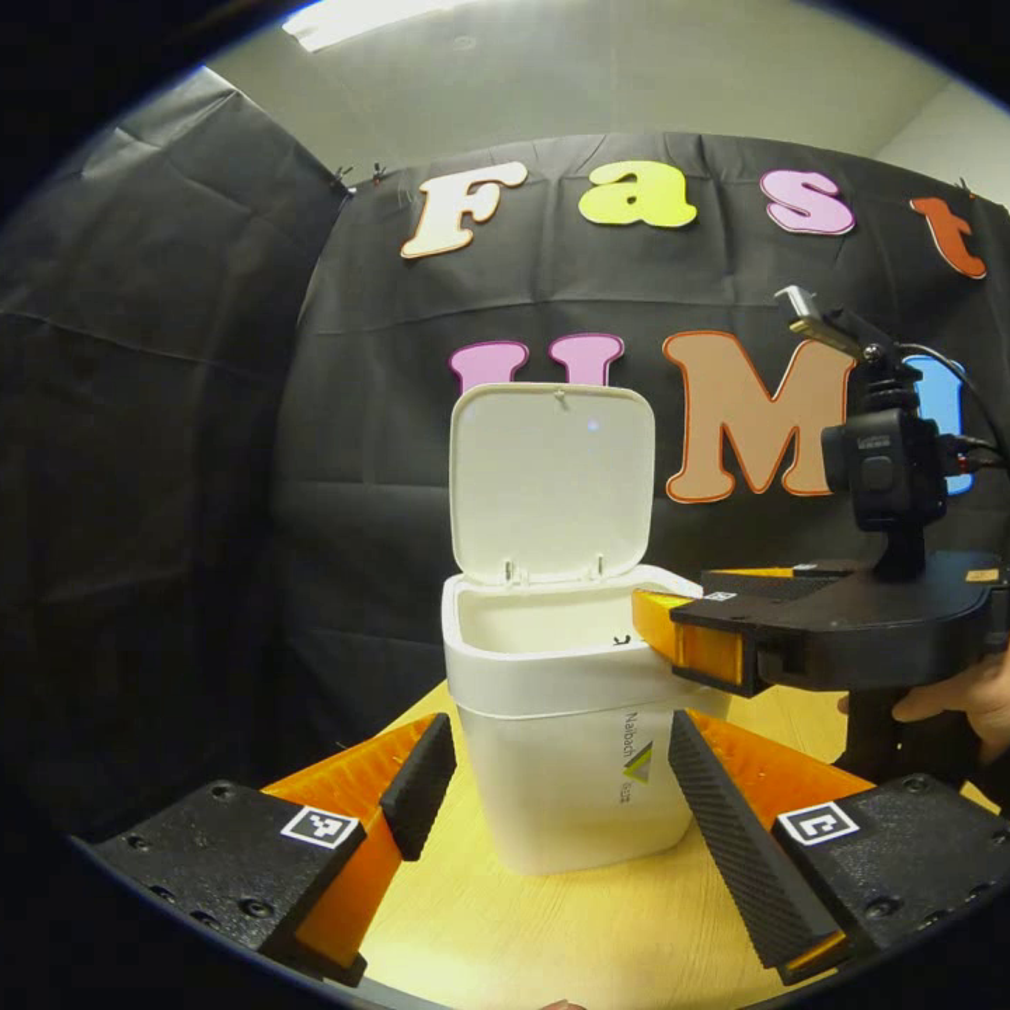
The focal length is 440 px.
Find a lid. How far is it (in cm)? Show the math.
Position in the image: (549, 453)
Edges: (449, 483), (651, 483)
Apparent size = 651 - 449 = 202 px
Actual size ≈ 18.8 cm
Depth = focal length · actual size / apparent size = 440 · 18.8 / 202 = 41.0 cm
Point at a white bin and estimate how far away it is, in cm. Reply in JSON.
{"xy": [568, 696], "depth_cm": 22.6}
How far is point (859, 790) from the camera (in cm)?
6.9
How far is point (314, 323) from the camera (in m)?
0.802
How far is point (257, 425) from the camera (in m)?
0.740
